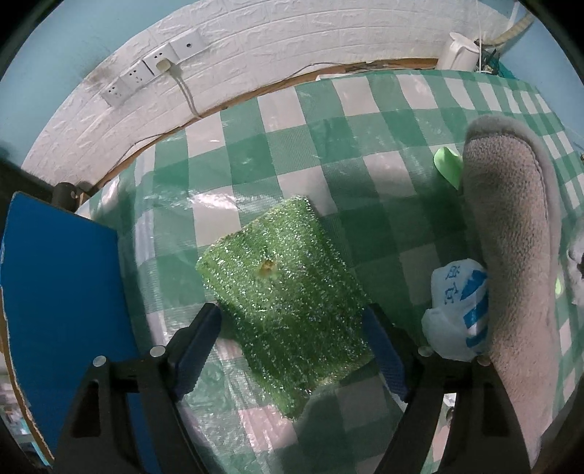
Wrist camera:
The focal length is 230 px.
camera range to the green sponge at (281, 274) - 0.118 meters
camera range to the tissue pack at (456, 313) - 0.082 meters
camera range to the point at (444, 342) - 0.087 meters
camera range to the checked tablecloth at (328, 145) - 0.140 meters
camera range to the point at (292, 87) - 0.138 meters
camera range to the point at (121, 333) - 0.125 meters
